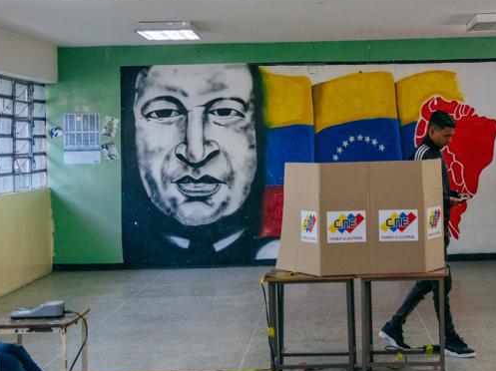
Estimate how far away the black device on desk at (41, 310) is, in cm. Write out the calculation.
Edge pixels: (10, 313), (65, 309)
True size: about 26.8 cm
Size in pixels = sqrt((65 - 10)^2 + (313 - 309)^2) = 55 px
Focal length: about 840 px
Depth = focal length * true size / size in pixels = 840 * 26.8 / 55 = 409.3 cm
